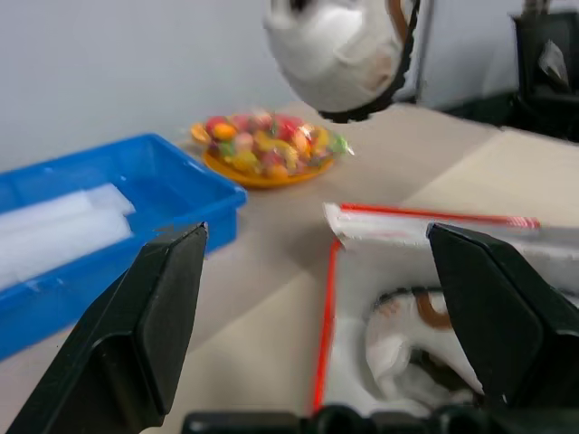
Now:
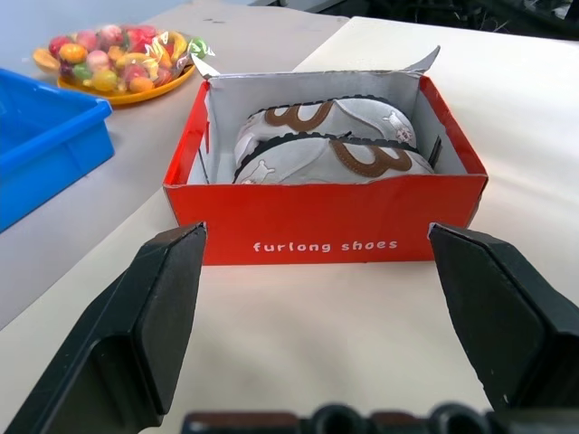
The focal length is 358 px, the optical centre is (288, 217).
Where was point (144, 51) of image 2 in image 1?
[287, 141]
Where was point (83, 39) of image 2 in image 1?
[237, 121]
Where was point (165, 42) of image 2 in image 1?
[308, 134]
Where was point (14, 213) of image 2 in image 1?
hidden
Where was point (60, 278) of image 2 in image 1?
hidden
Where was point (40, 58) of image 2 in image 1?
[196, 132]
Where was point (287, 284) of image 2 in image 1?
out of view
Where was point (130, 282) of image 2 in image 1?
on the gripper
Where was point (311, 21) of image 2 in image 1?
[455, 128]
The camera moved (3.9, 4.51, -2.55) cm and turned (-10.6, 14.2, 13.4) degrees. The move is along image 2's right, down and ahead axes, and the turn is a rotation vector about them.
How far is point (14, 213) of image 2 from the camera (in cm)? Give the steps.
Match in image 1: hidden, so can't triangulate
Estimated depth ~ 29.7 cm
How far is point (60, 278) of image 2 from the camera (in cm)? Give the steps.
Match in image 1: hidden, so can't triangulate
Estimated depth ~ 25.8 cm
